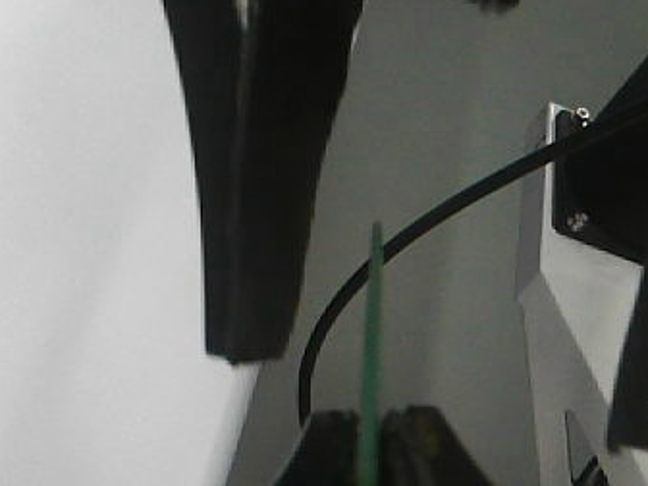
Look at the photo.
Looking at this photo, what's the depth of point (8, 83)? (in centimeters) Point (8, 83) sits about 35.5 cm away.
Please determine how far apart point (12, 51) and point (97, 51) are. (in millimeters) 32 mm
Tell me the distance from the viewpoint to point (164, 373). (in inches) I'd estimate 12.1 in.
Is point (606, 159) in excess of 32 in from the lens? no
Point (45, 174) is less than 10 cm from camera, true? no
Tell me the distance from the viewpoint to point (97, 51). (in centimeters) It's about 38.1 cm away.
